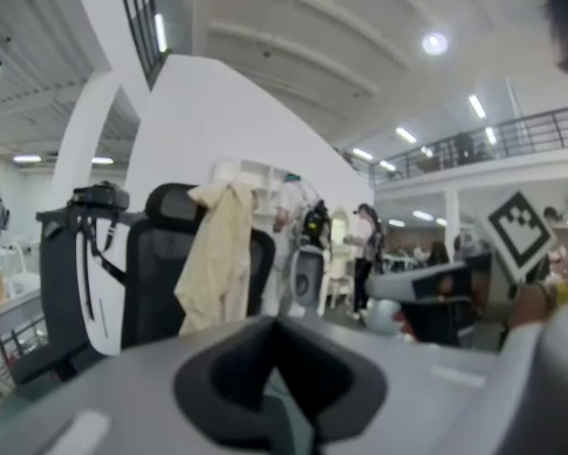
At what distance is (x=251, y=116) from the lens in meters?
2.333

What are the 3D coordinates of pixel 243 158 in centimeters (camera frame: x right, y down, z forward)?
(-51.2, -87.1, 210.6)

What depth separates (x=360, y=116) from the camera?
18.436 feet

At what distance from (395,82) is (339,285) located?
19.490 feet

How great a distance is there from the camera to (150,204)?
0.493 m

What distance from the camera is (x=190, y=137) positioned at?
1.987 m

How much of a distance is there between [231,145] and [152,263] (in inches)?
83.24

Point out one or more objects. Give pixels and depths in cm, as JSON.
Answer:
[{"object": "chair", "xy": [149, 274], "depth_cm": 49.5}, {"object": "clothing", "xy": [219, 262], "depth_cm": 41.0}]

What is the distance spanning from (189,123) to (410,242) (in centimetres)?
852.0

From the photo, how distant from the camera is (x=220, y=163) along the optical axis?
200.5 centimetres

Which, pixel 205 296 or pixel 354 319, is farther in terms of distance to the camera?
pixel 354 319

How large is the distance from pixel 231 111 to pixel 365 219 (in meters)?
2.378

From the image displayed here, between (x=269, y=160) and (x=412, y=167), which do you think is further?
(x=412, y=167)

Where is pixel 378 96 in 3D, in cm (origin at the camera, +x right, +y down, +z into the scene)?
(323.2, -435.8, 476.3)

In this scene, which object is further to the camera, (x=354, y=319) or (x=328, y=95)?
(x=328, y=95)

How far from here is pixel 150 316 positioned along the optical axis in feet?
1.514

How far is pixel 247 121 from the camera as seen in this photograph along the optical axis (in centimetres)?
230.8

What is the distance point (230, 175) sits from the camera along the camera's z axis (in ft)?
6.763
